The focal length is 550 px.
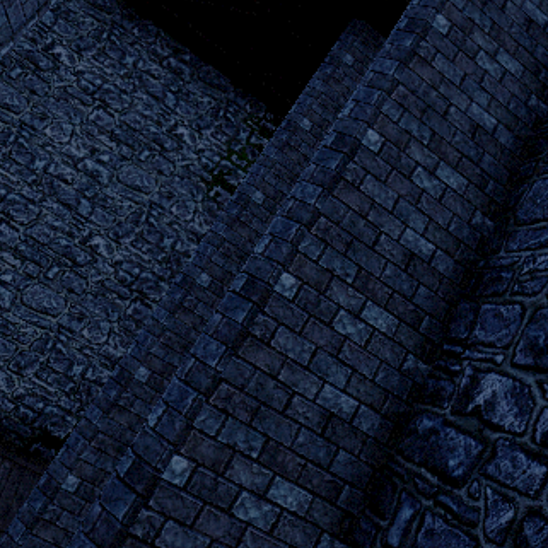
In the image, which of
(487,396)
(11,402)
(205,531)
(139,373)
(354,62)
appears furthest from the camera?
(11,402)

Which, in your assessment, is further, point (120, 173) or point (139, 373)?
point (120, 173)

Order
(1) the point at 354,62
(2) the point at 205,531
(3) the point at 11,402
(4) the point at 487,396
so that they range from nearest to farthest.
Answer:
(4) the point at 487,396, (2) the point at 205,531, (1) the point at 354,62, (3) the point at 11,402

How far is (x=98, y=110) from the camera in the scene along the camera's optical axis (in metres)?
13.9

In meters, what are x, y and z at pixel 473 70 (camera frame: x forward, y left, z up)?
(5.05, -2.01, 2.04)

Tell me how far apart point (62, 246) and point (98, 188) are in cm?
158

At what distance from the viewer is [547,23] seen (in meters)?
5.33

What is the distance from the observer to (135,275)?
14222 millimetres

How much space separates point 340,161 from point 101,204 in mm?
10452

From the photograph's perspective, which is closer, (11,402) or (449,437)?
(449,437)

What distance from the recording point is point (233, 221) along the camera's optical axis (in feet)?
28.2

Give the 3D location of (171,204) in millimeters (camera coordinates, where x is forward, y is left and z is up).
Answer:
(14406, 2585, 1904)

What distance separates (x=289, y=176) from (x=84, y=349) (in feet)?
24.9

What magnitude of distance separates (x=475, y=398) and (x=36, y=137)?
41.1 feet

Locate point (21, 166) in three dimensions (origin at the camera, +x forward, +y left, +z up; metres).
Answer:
(13.46, 5.89, 2.65)

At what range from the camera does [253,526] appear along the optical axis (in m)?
4.48

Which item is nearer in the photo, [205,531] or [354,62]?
[205,531]

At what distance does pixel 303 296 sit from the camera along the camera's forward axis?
4570mm

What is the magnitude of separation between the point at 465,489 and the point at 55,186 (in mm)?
12299

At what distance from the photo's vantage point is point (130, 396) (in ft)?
27.0

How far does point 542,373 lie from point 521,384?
0.18 m

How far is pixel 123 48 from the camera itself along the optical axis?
14.0 meters

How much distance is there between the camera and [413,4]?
16.7 feet
